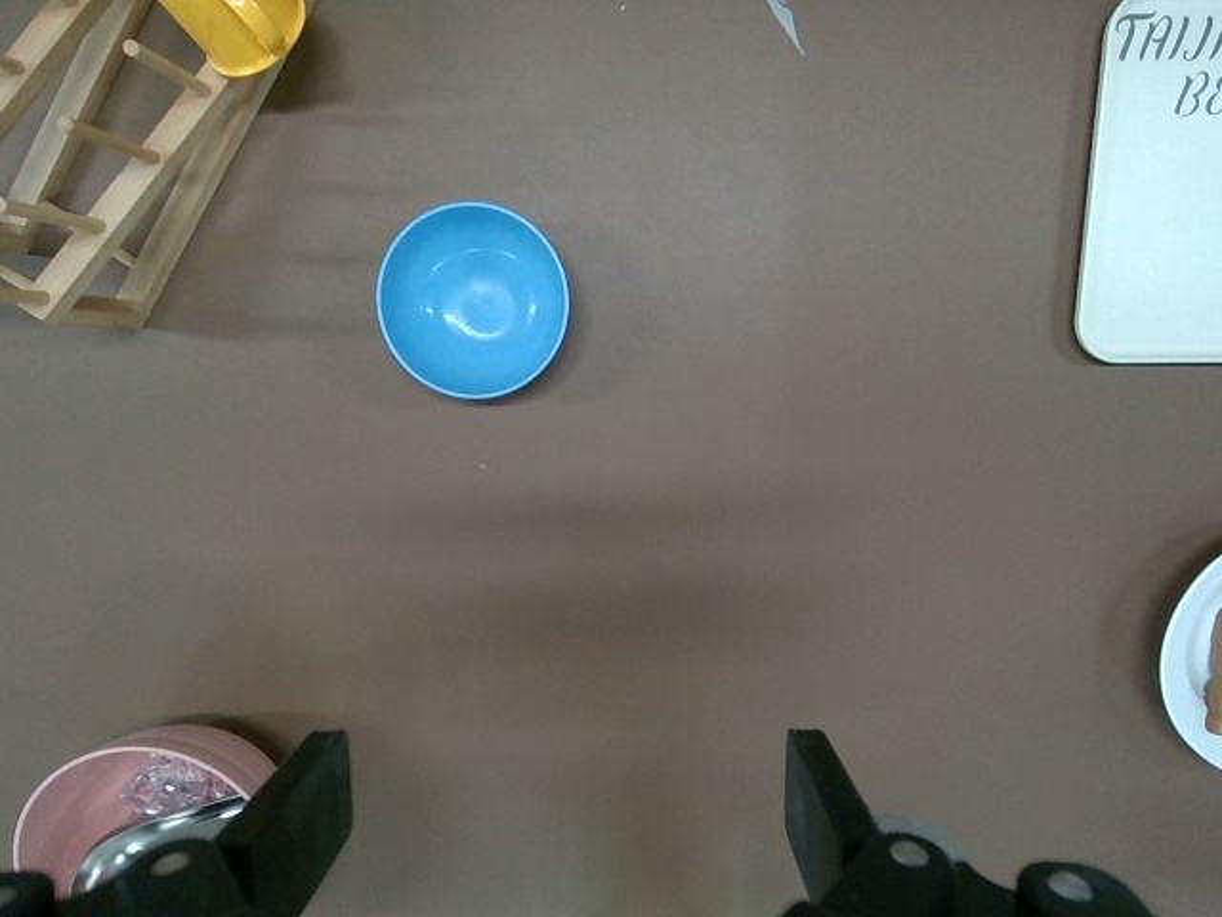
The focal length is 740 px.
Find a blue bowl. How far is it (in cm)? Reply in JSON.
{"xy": [472, 300], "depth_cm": 54.7}
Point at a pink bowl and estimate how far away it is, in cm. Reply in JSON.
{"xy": [115, 801], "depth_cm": 60.2}
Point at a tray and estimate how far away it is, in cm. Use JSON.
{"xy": [1158, 211], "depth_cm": 54.7}
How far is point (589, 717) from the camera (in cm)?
61.9
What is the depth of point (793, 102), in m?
0.537
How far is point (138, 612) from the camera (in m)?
0.607
